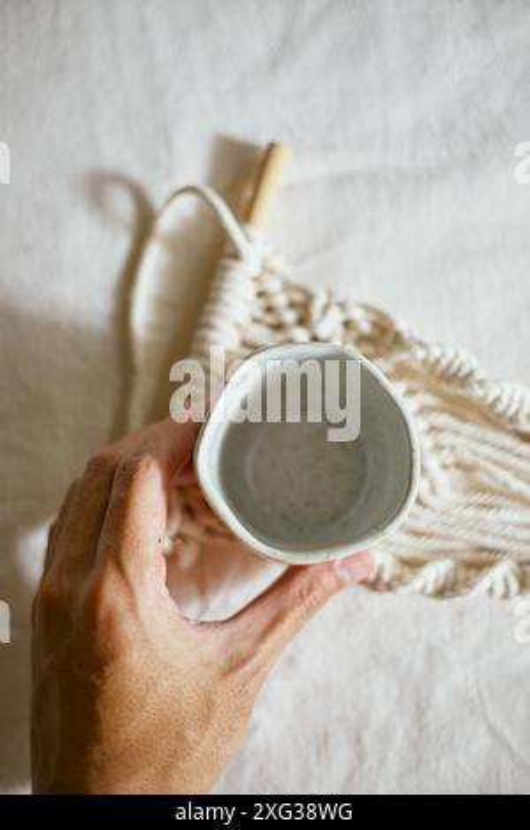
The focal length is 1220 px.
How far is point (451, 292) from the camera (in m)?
0.507
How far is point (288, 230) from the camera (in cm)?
51.5
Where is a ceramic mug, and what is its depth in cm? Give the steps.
Pixel: (304, 460)
Edges: (196, 445), (417, 470)
Size in pixels = √((417 - 196)² + (470 - 445)²) = 222 px
Physical size ≈ 8.2 cm
Depth = focal length × physical size / size in pixels = 1220 × 8.2 / 222 = 45.1 cm
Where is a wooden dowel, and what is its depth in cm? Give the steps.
Pixel: (267, 184)
Edges: (253, 226), (281, 143)
Size in pixels = √((281 - 253)² + (226 - 143)²) = 88 px
Physical size ≈ 3.6 cm
Depth = focal length × physical size / size in pixels = 1220 × 3.6 / 88 = 49.9 cm
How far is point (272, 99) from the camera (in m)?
0.517
